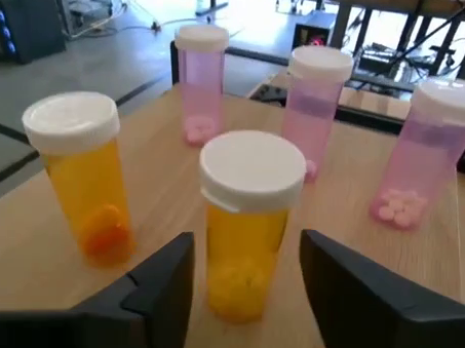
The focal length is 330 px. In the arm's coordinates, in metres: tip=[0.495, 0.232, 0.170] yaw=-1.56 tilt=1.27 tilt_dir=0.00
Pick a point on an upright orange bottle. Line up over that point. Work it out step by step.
Upright orange bottle: pixel (248, 222)
Going straight down, the gripper lands at: (246, 245)
Gap right in the image ≈ -0.003 m
Gap up in the image ≈ -0.018 m (measured in the arm's xy plane; from this camera angle, the point appears above the landing spot)
Image right, in the arm's axes = (cos(yaw), sin(yaw)) = (cos(-1.56), sin(-1.56)) = (0.011, -1.000)
Image up, in the arm's axes = (-sin(yaw), cos(yaw)) = (1.000, 0.011)
Move = gap right × image right + gap up × image up = -0.003 × (0.011, -1.000) + (-0.018) × (1.000, 0.011) = (-0.018, 0.003) m
New position = tip + move = (0.495, 0.232) + (-0.018, 0.003) = (0.477, 0.235) m
Distance to move = √((-0.018)² + 0.003²) = 0.018 m
Lined up already (within 0.02 m)? 0.018 < 0.02, so yes
